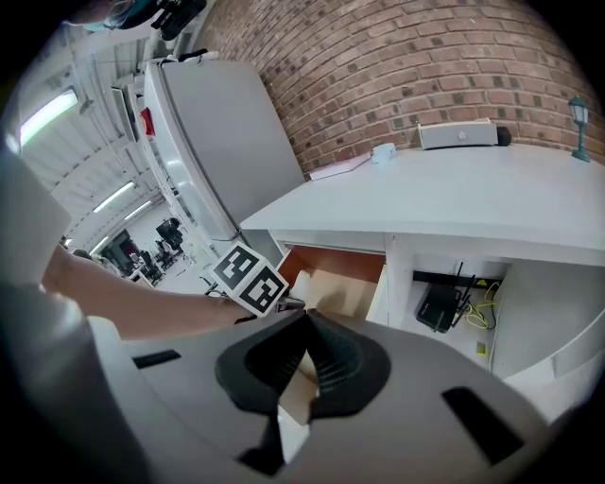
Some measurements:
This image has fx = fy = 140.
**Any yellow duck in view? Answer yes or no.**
No.

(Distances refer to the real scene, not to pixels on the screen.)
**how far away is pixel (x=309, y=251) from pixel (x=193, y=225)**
86.8 cm.

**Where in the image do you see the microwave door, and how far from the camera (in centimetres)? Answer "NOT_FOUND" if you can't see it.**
NOT_FOUND

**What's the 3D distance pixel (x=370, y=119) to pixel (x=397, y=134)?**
13.4 cm.

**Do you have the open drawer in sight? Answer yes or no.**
Yes.

